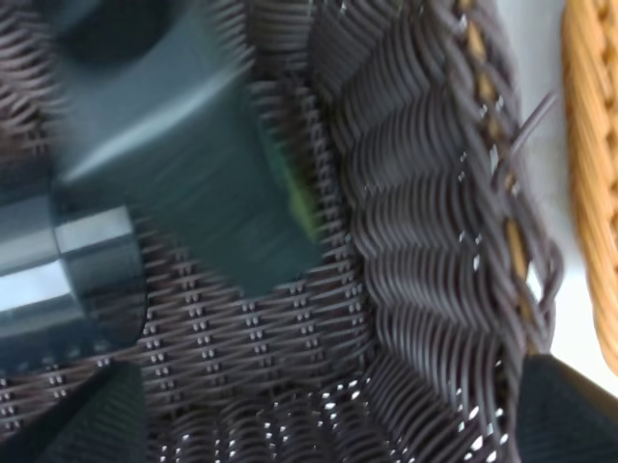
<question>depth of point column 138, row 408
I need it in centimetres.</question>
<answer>approximately 11.8 centimetres</answer>
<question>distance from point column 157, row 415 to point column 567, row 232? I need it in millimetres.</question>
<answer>approximately 197 millimetres</answer>
